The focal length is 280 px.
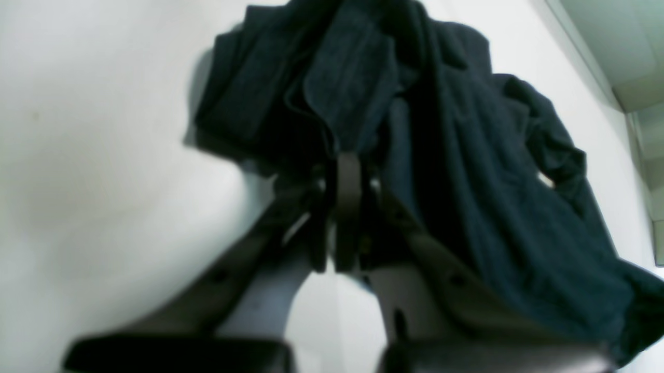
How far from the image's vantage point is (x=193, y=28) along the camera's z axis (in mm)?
135

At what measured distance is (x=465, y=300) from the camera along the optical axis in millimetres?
58

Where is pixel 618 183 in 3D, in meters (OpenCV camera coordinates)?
(0.469, -0.011, 0.463)

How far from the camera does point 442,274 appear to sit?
2.51 inches

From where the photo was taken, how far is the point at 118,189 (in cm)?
10.8

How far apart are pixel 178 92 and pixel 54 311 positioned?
0.307ft

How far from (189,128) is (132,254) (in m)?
0.06

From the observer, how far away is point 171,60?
5.01 inches

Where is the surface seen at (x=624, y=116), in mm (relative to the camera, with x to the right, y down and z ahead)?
(611, -156, 589)

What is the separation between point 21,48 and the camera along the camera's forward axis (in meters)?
0.10

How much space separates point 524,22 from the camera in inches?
14.61

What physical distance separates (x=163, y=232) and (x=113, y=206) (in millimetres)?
20

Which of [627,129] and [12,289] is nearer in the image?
[12,289]

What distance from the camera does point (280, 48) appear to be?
5.26 inches

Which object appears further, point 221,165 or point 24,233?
point 221,165

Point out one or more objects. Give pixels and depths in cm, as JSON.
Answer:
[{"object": "t-shirt", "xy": [467, 156], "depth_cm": 18.3}, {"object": "table", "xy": [78, 156], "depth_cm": 10.3}]

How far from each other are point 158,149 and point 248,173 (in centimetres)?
3.8

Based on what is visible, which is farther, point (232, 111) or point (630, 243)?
point (630, 243)
